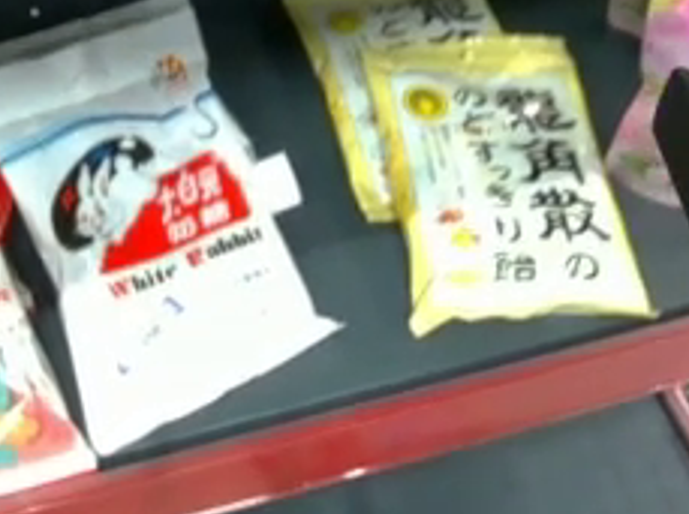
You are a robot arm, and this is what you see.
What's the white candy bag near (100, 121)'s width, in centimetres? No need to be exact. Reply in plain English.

A gripper closing on the white candy bag near (100, 121) needs an opening of about 12 cm.

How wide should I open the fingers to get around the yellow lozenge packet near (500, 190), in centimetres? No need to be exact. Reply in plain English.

For the yellow lozenge packet near (500, 190), the width is 13 cm.

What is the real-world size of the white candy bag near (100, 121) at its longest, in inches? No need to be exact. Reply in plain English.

Tip to tip, the white candy bag near (100, 121) measures about 8 in.

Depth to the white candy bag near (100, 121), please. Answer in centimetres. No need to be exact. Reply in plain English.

The depth of the white candy bag near (100, 121) is 55 cm.

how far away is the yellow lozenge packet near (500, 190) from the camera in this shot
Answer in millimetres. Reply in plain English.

Along the camera's viewing axis, the yellow lozenge packet near (500, 190) is 551 mm out.

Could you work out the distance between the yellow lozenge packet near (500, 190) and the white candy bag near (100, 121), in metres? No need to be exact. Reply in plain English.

The direct distance between the yellow lozenge packet near (500, 190) and the white candy bag near (100, 121) works out to 0.23 m.

